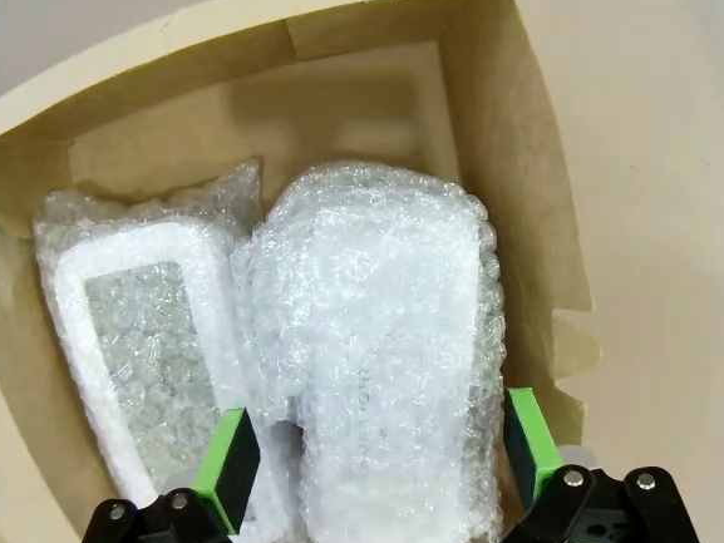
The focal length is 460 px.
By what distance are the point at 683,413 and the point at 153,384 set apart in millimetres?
289

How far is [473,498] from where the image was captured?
140mm

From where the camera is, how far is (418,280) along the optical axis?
12.1 cm

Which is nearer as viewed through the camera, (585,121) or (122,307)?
(122,307)

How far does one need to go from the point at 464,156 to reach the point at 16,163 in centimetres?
18.7

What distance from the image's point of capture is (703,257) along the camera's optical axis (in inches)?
8.09

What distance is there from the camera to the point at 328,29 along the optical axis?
127 mm

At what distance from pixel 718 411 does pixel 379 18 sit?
0.305 m

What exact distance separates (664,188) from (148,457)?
269 millimetres

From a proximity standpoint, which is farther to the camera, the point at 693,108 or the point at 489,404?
the point at 693,108

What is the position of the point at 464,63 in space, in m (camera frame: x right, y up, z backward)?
(0.038, 0.078, -0.156)

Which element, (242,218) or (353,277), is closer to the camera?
(353,277)

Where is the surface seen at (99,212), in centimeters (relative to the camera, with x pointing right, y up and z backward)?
(-9.7, 2.2, -14.8)

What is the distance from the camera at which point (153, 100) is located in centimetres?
16.7

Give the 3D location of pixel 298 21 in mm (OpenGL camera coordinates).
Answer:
(-17, 65, -106)

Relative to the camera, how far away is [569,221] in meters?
0.119

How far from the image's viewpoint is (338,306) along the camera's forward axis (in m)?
0.122

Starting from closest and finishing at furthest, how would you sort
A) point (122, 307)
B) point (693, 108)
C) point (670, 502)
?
point (670, 502) < point (122, 307) < point (693, 108)

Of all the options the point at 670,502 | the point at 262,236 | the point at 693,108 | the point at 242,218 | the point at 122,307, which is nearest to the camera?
the point at 670,502

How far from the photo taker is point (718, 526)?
252 mm

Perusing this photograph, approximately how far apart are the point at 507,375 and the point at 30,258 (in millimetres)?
196

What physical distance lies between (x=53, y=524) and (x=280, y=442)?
10.7cm

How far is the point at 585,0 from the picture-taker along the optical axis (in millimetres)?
179
